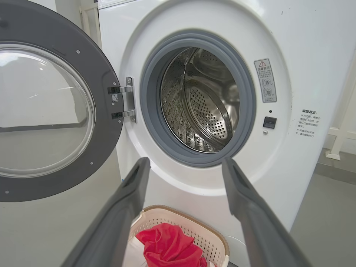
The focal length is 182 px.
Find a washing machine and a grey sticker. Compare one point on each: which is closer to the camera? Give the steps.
Washing machine: at (299, 44), depth ≈ 28.7 cm
Grey sticker: at (264, 80), depth ≈ 34.9 cm
Compare the depths: 28.7 < 34.9
Answer: washing machine
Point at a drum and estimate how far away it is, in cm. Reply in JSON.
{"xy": [202, 103], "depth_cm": 86.0}
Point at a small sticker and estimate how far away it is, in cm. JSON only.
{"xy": [115, 98], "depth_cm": 53.2}
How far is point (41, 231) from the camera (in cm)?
68.8
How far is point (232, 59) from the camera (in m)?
0.37
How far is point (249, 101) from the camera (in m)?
0.38
